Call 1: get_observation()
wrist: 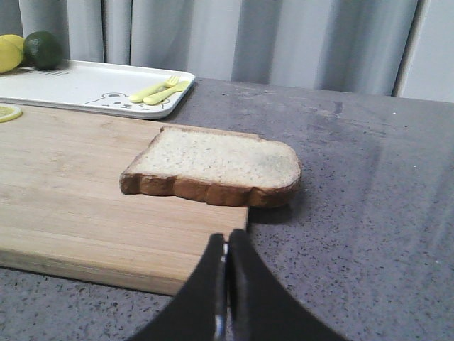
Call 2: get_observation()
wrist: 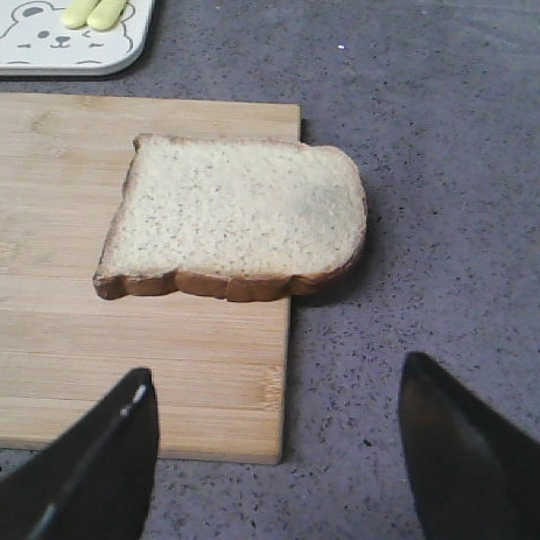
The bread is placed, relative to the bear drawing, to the right in this shot.
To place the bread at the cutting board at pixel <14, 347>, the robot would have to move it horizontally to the left in the image.
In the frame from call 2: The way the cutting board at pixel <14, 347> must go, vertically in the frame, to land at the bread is up.
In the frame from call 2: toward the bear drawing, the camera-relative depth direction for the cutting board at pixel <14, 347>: farther
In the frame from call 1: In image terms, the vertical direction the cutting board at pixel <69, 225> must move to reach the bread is up.
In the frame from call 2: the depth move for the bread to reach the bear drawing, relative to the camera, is farther
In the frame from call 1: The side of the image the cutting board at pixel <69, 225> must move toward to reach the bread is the right.
